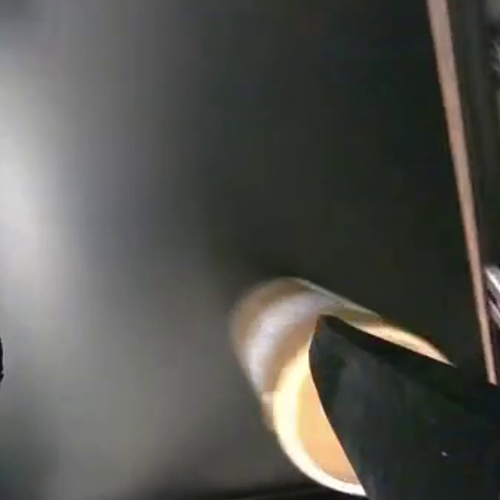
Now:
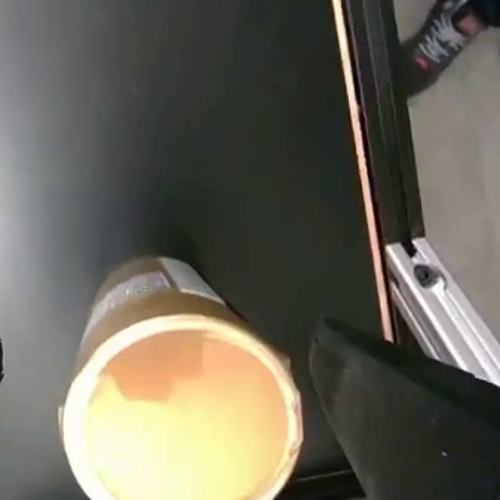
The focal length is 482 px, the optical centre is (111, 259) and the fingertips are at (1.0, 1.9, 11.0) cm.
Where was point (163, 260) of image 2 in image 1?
[299, 281]
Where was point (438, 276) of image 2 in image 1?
out of view
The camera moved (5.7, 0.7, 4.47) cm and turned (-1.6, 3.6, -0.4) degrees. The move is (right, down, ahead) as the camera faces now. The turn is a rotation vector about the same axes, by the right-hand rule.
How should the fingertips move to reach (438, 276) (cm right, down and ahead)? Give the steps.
In image 1: out of view, so can't triangulate
Depth: about 21.5 cm
Right of the camera: about 14.8 cm
Down from the camera: about 0.8 cm
From the fingertips = (right, down, depth) - fingertips = (14.8, 0.8, 21.5) - (1.0, 1.9, 11.0) = (13.8, -1.1, 10.5) cm
Between the fingers? no
